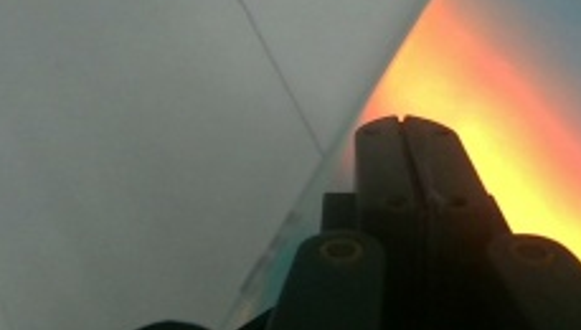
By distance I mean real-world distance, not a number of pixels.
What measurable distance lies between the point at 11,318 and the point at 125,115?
5.9 cm

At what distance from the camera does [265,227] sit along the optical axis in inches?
5.71

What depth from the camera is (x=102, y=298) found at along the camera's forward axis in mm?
149

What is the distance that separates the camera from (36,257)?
6.05 inches

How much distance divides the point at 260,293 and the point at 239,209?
0.022 meters

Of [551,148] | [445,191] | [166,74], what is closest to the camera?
[445,191]

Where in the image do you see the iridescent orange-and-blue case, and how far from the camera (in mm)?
(564, 125), 135 mm

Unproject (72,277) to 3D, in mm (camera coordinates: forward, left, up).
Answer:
(151, 56, -29)

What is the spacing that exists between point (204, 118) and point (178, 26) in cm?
2.8

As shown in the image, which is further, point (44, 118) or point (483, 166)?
point (44, 118)

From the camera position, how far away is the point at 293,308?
61 millimetres

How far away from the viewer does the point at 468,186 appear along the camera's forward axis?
0.261 feet

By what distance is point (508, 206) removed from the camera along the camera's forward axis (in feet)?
0.439

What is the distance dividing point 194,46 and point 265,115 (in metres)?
0.029

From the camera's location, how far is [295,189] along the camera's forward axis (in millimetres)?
145

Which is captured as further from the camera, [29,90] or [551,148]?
[29,90]

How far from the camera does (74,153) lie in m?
0.157

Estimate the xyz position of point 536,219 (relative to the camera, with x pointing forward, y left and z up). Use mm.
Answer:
(133, -61, -14)
